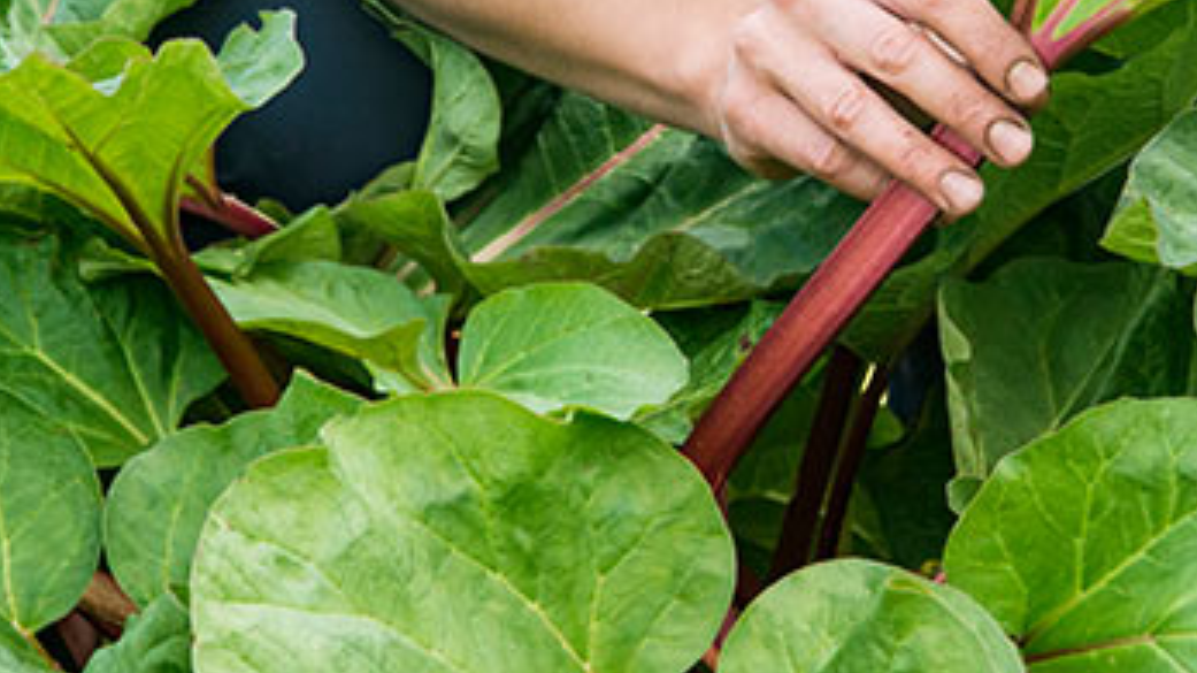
| distance from camera to the red rhubarb stalk at 839,291 (meters) | 1.66 |
